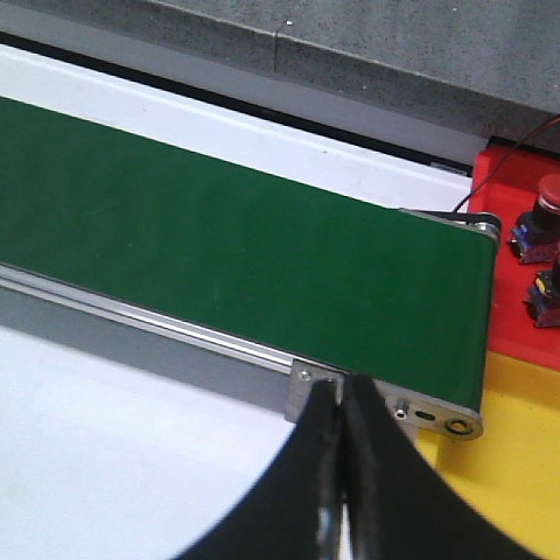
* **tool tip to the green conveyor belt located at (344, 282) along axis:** 24.9 centimeters
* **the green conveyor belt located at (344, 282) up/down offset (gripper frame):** 7.0 centimeters down
